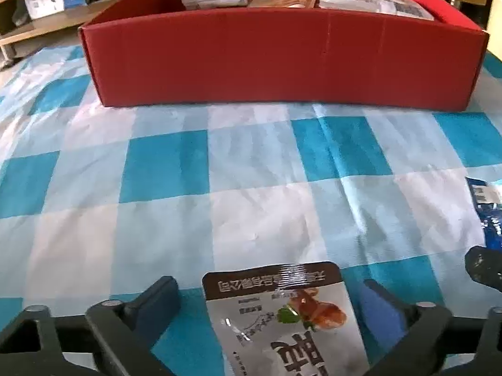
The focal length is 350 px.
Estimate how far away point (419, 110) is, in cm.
23.8
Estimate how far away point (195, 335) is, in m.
0.146
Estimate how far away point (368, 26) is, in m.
0.186
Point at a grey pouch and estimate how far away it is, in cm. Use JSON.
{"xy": [290, 325], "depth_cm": 14.5}
